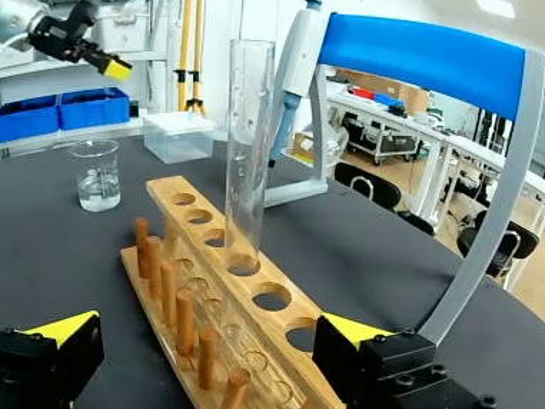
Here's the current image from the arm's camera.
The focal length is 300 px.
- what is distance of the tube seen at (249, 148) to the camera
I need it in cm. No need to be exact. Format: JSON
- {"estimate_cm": 15}
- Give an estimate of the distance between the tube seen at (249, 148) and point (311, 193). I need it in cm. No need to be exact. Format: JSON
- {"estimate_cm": 34}
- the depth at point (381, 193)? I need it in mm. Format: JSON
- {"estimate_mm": 1159}
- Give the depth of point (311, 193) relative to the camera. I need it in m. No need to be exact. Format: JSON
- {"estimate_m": 0.47}
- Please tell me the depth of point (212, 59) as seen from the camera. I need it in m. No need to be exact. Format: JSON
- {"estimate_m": 2.31}
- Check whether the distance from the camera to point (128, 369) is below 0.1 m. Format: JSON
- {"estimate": false}
